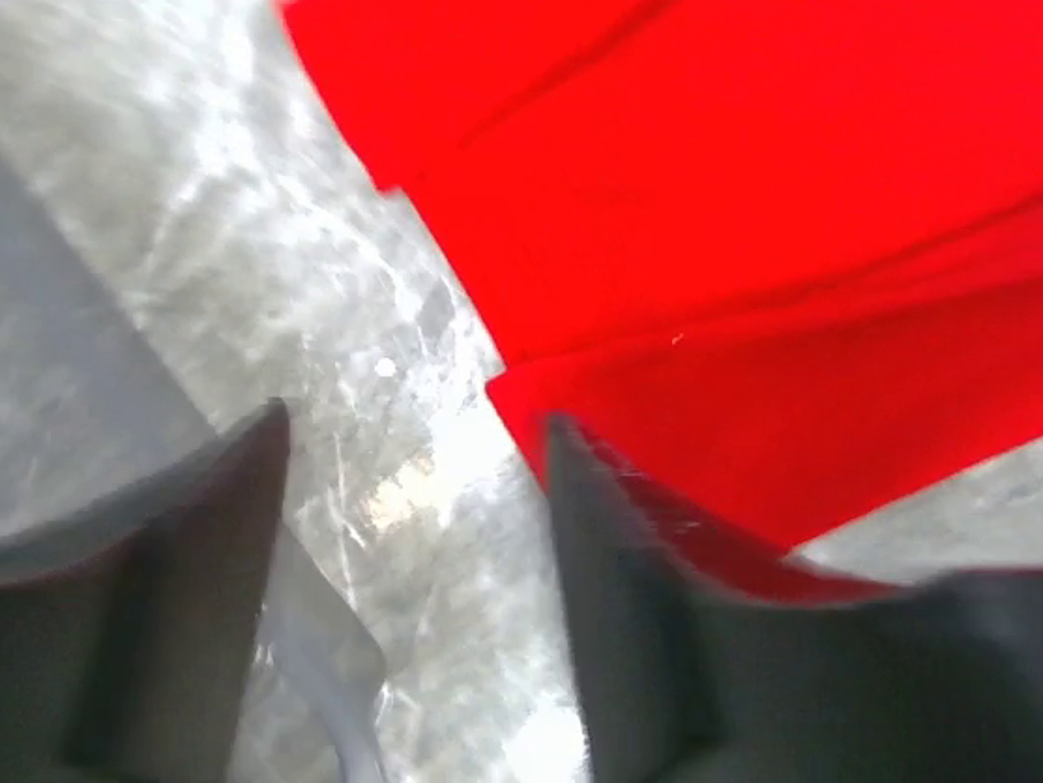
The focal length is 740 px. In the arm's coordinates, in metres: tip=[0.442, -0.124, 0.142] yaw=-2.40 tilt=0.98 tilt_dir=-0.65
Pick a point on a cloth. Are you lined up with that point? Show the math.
Cloth: pixel (712, 132)
Where the gripper would land if lowered straight down: (525, 410)
Offset right in the image ~ 0.069 m
Offset up in the image ~ 0.100 m
Image right, in the arm's axes = (cos(yaw), sin(yaw)) = (cos(-2.40), sin(-2.40)) = (-0.737, -0.675)
Image up, in the arm's axes = (-sin(yaw), cos(yaw)) = (0.675, -0.737)
Move = offset right * image right + offset up * image up = 0.069 * (-0.737, -0.675) + 0.100 * (0.675, -0.737) = (0.017, -0.120) m
Target = tip + move = (0.442, -0.124) + (0.017, -0.120) = (0.459, -0.244) m
Distance to move = sqrt(0.017**2 + (-0.120)**2) = 0.121 m
Lined up (within 0.02 m)? 0.121 >= 0.02, so no
